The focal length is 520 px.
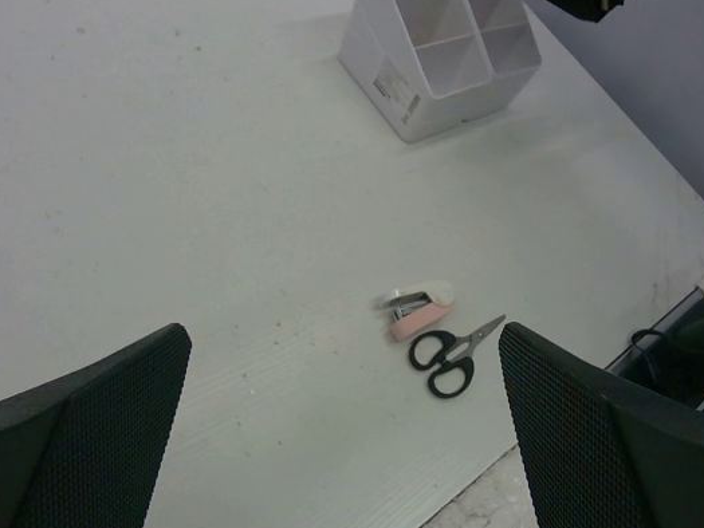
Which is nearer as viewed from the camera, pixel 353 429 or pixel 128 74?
pixel 353 429

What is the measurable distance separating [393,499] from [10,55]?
498mm

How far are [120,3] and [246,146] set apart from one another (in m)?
0.211

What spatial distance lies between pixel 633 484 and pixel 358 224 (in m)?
0.426

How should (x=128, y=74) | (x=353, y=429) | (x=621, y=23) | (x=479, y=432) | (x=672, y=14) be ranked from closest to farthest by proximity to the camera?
1. (x=353, y=429)
2. (x=479, y=432)
3. (x=128, y=74)
4. (x=672, y=14)
5. (x=621, y=23)

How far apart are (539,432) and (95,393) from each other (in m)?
0.095

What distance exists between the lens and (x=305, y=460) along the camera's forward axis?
0.378m

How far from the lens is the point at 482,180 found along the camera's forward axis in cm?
57.8

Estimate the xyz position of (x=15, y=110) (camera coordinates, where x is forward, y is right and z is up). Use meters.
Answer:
(0.445, -0.283, 0.129)

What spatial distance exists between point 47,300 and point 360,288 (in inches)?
9.50

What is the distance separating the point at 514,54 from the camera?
61.1 cm

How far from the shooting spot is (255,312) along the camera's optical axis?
1.382 feet

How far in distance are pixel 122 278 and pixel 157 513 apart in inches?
6.80

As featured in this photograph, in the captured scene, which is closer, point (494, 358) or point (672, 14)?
point (494, 358)

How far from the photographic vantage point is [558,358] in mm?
112

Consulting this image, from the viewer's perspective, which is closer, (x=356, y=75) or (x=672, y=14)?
(x=356, y=75)

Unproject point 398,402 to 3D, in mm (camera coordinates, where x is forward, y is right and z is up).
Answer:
(421, 38, -113)

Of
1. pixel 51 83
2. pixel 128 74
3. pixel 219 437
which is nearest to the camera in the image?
pixel 219 437

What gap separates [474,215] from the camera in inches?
21.58

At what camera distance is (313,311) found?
1.436ft

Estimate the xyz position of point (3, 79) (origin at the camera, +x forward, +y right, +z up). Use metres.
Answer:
(0.456, -0.300, 0.159)

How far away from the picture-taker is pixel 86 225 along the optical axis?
1.360ft

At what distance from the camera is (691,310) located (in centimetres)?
57.4
